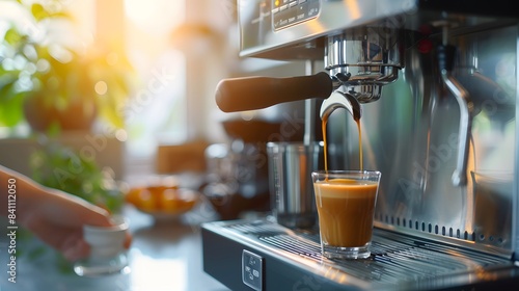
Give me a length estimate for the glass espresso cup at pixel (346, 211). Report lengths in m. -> approximately 0.078 metres
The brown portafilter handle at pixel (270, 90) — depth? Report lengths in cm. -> approximately 74.8 centimetres
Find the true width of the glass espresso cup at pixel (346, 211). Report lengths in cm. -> approximately 5.0 centimetres
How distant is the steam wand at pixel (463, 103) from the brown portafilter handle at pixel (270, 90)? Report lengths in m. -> approximately 0.175 metres
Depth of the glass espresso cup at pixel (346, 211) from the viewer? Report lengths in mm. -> approximately 748 millimetres
